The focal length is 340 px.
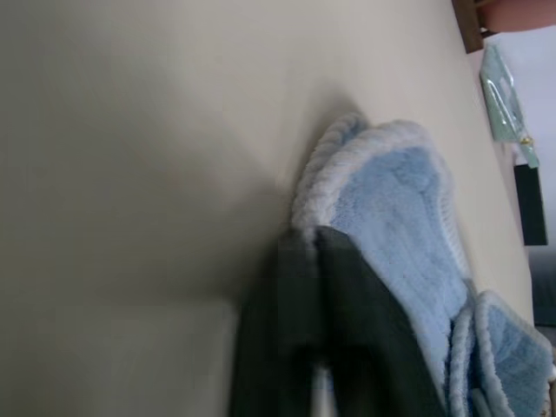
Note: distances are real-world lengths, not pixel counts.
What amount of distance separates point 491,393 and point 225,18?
20.2 cm

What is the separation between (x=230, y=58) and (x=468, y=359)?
183mm

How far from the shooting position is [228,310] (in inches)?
2.99

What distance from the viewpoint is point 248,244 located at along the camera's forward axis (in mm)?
86

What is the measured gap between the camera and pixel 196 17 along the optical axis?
8.0 cm

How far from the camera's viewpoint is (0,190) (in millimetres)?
53

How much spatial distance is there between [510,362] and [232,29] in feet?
0.805

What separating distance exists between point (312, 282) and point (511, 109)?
602 millimetres

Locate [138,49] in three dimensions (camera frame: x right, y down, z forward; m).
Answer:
(-0.028, -0.033, 0.069)

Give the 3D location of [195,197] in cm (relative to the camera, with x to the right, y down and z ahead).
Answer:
(-1.8, -0.3, 7.5)

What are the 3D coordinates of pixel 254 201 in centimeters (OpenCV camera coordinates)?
(-0.6, -0.2, 8.8)

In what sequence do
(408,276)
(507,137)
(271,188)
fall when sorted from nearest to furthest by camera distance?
1. (271,188)
2. (408,276)
3. (507,137)

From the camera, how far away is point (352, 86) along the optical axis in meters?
0.138

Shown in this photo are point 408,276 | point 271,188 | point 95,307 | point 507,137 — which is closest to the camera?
point 95,307

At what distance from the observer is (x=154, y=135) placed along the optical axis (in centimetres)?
6.9

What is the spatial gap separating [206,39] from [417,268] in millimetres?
124

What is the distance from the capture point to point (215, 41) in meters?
0.085

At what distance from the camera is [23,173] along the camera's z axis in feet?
0.180

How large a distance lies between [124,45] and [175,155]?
2.3 centimetres

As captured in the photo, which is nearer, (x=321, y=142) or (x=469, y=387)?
(x=321, y=142)

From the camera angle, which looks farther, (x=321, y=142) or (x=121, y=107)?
(x=321, y=142)

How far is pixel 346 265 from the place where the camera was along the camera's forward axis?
0.228 feet

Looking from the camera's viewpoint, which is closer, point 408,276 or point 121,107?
point 121,107
